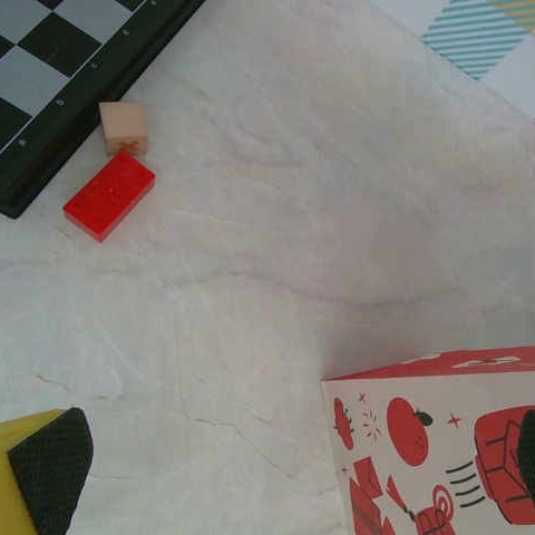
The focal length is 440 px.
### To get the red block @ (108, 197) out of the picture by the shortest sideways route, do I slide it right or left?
left

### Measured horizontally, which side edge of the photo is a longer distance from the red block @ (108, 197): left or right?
right

